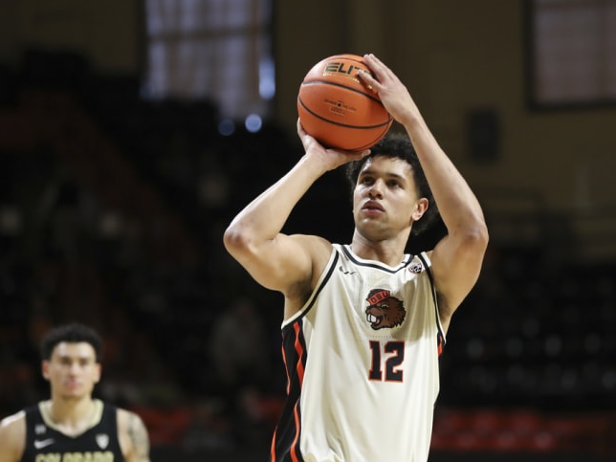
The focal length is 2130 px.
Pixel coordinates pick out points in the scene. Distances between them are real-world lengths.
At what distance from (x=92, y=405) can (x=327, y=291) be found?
4.03 m

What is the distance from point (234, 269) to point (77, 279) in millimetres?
1704

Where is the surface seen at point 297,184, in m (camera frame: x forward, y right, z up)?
(6.15, -0.03, 0.14)

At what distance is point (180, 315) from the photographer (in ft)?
73.7

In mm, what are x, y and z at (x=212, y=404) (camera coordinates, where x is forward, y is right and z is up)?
(19703, -881, -1603)

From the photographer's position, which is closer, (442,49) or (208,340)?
(208,340)

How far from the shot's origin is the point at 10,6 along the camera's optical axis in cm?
3031

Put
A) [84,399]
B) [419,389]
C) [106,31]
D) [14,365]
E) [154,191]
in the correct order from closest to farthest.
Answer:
[419,389]
[84,399]
[14,365]
[154,191]
[106,31]

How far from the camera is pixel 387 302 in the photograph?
6.37m

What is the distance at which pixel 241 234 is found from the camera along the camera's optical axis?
19.6 ft

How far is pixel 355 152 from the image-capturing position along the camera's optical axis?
6.58 metres

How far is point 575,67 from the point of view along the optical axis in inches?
1022

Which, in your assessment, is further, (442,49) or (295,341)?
(442,49)

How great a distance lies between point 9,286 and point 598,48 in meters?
8.25

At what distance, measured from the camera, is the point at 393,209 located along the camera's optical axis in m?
6.57

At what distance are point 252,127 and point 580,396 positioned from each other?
982cm

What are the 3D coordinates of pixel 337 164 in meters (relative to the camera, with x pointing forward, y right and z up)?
(6.45, 0.09, 0.20)

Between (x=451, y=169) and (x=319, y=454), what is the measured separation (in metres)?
0.94

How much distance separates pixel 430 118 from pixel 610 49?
242cm

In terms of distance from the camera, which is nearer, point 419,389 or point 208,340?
point 419,389

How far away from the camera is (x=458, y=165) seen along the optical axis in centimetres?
2652

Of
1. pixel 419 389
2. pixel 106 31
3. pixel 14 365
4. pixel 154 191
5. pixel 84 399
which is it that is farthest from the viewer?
pixel 106 31

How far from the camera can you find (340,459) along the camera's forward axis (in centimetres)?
600
